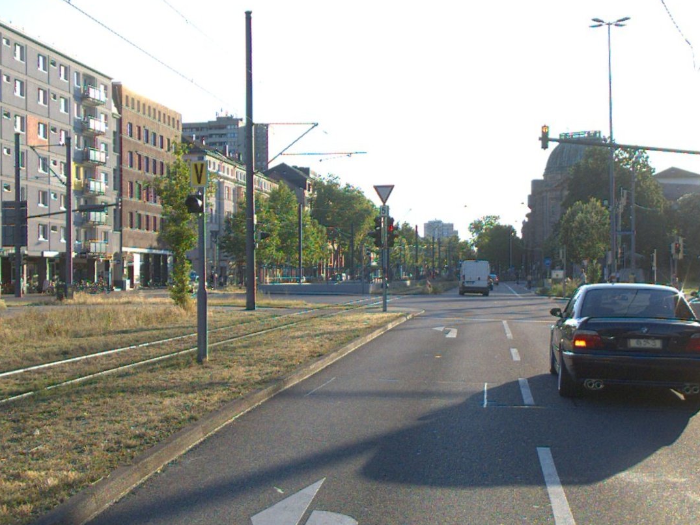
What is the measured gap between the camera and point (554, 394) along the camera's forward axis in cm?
1347

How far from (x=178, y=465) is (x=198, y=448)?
0.83m

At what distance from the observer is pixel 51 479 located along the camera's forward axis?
6.97 m

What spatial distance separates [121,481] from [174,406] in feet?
13.5

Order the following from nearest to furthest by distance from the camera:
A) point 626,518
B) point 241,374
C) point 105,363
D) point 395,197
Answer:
point 626,518 → point 241,374 → point 105,363 → point 395,197

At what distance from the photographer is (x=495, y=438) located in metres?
9.84

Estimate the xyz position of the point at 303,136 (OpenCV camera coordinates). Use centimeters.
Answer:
(-180, -467, 4105)

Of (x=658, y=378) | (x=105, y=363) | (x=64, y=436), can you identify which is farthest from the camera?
(x=105, y=363)

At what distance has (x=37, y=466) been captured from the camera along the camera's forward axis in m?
7.72

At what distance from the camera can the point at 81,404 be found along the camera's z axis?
11349mm

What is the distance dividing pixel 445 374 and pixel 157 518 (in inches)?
373

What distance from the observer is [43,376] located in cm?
1535

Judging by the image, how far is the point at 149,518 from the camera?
6518 millimetres

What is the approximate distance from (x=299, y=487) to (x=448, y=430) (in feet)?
10.1

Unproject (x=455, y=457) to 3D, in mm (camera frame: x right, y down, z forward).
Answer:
(875, 1541, 8713)

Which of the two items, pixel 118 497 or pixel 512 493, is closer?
pixel 118 497

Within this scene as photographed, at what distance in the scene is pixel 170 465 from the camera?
26.9 ft

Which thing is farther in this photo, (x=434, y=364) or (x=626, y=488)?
(x=434, y=364)

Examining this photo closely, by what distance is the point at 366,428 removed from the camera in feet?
33.8

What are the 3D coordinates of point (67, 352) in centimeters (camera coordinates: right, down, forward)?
(-530, 160, 1967)

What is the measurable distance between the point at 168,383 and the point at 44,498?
274 inches

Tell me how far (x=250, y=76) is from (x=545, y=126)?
11.6 meters

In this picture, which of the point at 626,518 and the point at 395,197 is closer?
the point at 626,518
